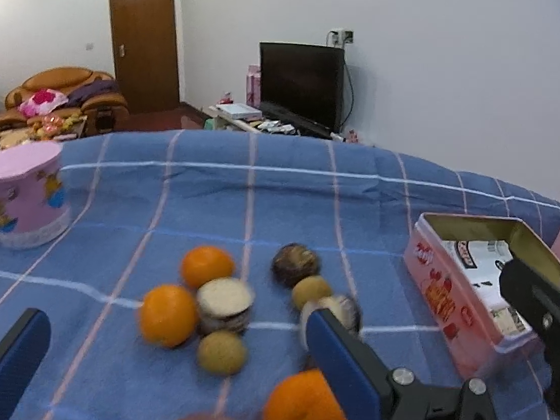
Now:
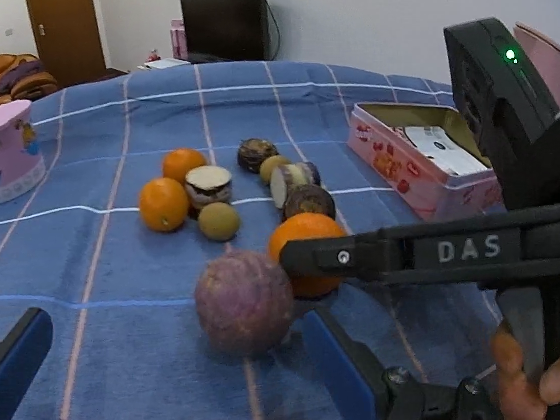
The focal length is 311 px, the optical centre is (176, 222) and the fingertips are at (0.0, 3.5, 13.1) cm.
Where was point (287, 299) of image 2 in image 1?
out of view
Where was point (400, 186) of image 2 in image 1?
[447, 330]
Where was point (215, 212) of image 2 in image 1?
[215, 349]
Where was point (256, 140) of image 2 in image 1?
[298, 248]
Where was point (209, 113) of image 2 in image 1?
[256, 196]
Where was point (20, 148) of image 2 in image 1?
[41, 199]
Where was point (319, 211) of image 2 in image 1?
[327, 384]
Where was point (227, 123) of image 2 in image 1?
[273, 212]
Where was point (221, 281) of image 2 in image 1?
out of view
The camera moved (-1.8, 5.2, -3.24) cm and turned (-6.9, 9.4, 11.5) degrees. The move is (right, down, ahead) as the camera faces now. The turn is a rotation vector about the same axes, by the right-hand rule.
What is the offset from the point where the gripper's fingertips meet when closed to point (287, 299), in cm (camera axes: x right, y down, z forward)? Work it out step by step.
Match in image 1: out of view, so can't triangulate
Depth ≈ 12.4 cm
Right of the camera ≈ 4.7 cm
Down from the camera ≈ 3.3 cm
Offset = (right, down, depth) − fingertips = (4.7, 3.3, 12.4) − (0.0, 3.5, 13.1) = (4.7, -0.2, -0.7) cm
Between the fingers? maybe
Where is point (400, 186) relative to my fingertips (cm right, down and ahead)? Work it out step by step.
Match in image 1: (447, 330)
Lens distortion: too large to triangulate
Depth ≈ 22.3 cm
Right of the camera ≈ 20.0 cm
Down from the camera ≈ -3.2 cm
Offset = (right, down, depth) − fingertips = (20.0, -3.2, 22.3) − (0.0, 3.5, 13.1) = (20.0, -6.7, 9.2) cm
Between the fingers? no
